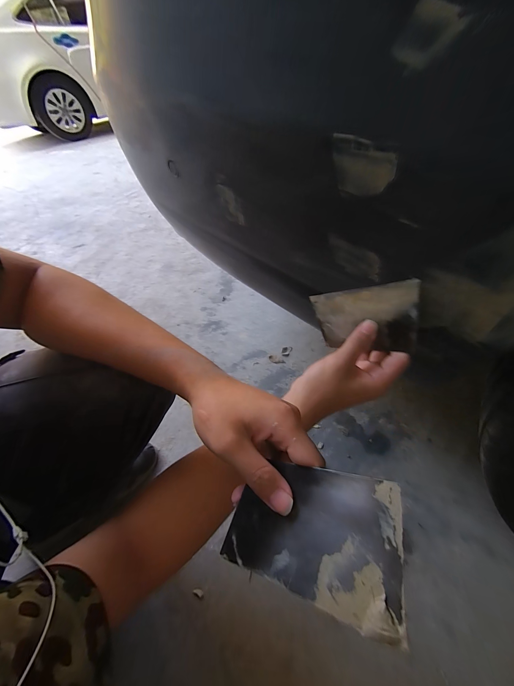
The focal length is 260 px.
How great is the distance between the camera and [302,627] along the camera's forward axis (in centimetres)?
41.5

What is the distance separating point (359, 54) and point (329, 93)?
0.99 inches

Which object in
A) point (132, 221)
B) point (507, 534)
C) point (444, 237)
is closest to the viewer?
point (444, 237)

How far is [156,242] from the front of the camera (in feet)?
4.25

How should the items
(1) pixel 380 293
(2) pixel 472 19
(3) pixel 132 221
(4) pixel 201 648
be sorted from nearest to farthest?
1. (2) pixel 472 19
2. (1) pixel 380 293
3. (4) pixel 201 648
4. (3) pixel 132 221

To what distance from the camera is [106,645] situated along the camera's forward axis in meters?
0.20

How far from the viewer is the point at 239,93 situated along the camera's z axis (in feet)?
0.74

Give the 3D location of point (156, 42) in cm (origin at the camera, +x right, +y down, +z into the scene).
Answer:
(-10.3, -30.5, 26.7)

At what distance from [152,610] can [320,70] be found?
0.71 metres

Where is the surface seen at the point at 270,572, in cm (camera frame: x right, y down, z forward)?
(0.9, 15.6, 17.9)

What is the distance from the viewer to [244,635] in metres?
0.41

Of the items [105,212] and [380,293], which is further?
[105,212]

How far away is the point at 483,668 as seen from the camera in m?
0.37

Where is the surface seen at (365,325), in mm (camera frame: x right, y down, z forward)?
(120, -19, 289)

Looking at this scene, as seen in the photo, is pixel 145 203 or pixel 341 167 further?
pixel 145 203

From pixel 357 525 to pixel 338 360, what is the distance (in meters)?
0.15

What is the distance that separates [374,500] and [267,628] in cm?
43.5

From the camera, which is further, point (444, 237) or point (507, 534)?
point (507, 534)

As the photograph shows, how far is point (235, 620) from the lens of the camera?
42.3 centimetres

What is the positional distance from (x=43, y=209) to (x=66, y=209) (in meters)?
0.24

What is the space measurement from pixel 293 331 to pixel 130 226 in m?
1.16

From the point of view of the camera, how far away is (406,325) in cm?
25.9

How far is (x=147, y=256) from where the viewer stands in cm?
121.8
